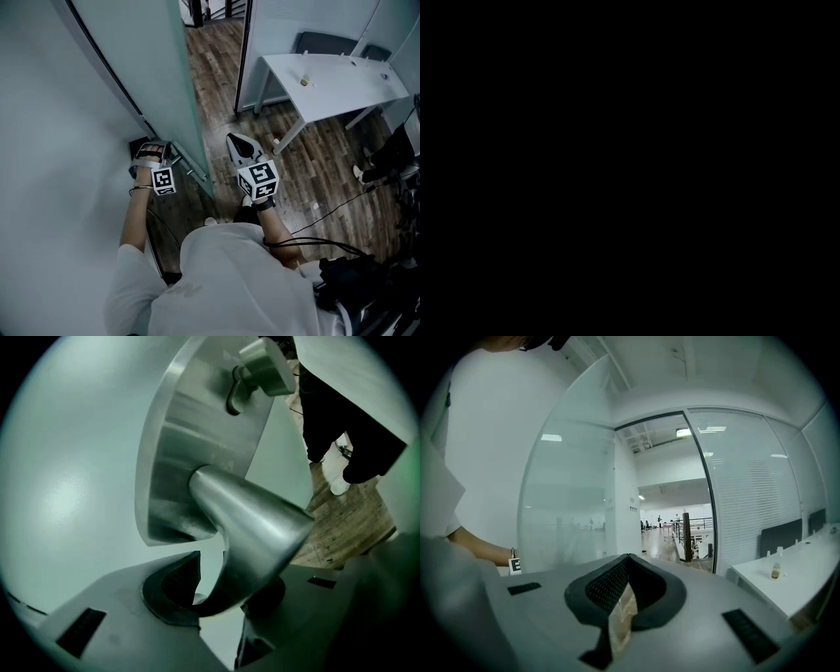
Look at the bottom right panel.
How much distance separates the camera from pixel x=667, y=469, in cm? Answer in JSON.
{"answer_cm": 249.6}
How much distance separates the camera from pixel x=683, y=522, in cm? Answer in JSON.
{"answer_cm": 216.9}
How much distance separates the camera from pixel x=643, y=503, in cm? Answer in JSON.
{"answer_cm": 322.2}
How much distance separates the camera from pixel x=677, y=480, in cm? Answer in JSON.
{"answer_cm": 237.8}
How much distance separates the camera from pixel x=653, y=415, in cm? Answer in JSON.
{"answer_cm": 89.9}
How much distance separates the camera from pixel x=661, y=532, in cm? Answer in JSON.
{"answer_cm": 356.9}
